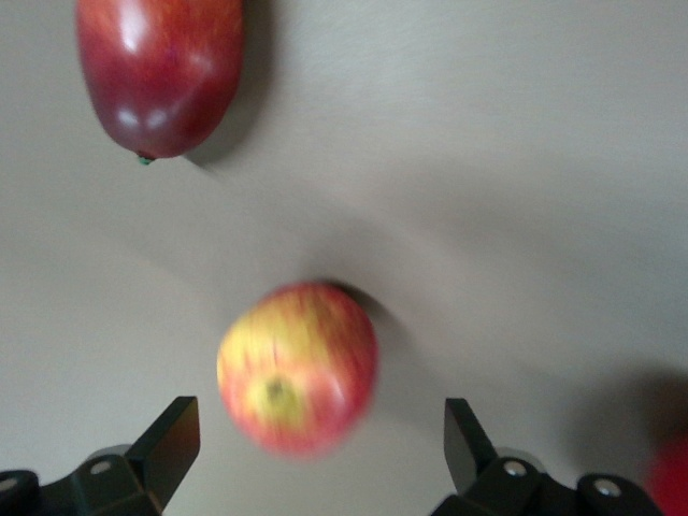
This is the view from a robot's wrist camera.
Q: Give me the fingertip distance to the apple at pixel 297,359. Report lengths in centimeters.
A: about 2.6 cm
